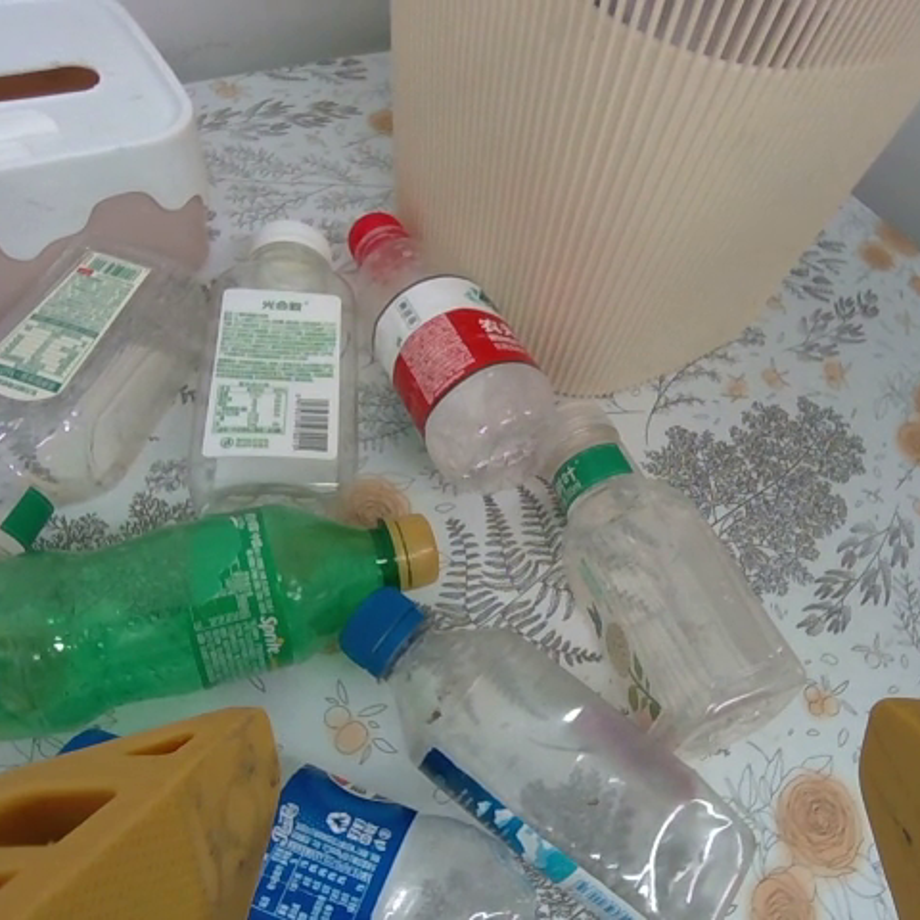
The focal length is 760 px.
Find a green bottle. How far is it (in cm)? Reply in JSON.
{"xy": [66, 637], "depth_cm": 23.9}
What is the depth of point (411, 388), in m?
0.333
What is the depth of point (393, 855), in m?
0.225
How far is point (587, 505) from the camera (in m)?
0.326
